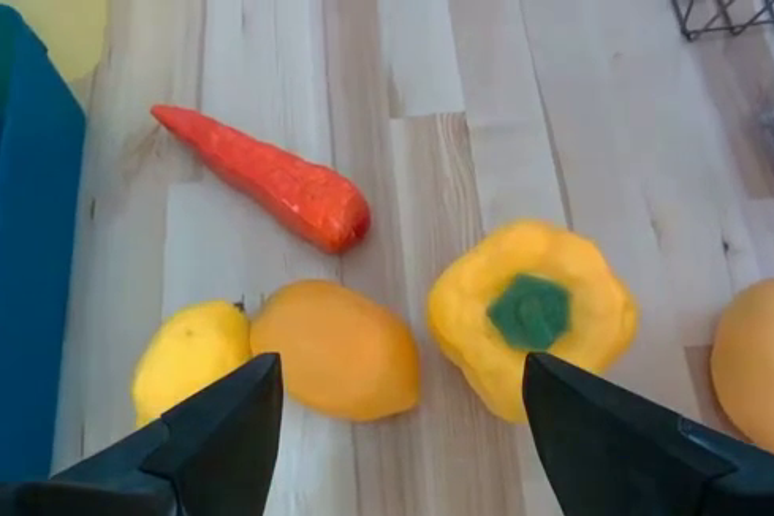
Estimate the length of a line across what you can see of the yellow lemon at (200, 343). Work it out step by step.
Real span ≈ 5.8 cm
Edge pixels: (132, 386), (246, 315)
Span in pixels = √((246 − 132)² + (386 − 315)²) = 134 px
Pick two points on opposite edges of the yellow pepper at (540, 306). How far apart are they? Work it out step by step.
Real span ≈ 6.7 cm
Edge pixels: (459, 367), (604, 259)
Span in pixels = √((604 − 459)² + (367 − 259)²) = 181 px
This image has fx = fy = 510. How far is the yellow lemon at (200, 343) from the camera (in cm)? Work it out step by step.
Distance = focal length × real span ÷ span in pixels = 510 × 5.8 ÷ 134 = 22.1 cm
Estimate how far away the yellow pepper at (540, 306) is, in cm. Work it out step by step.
Distance = focal length × real span ÷ span in pixels = 510 × 6.7 ÷ 181 = 18.9 cm
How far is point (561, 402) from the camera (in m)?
0.090
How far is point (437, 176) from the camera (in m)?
0.284
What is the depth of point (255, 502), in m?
0.088
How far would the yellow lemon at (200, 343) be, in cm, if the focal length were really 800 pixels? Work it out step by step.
Distance = focal length × real span ÷ span in pixels = 800 × 5.8 ÷ 134 = 34.6 cm
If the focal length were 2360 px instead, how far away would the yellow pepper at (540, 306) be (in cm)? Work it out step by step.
Distance = focal length × real span ÷ span in pixels = 2360 × 6.7 ÷ 181 = 87.4 cm
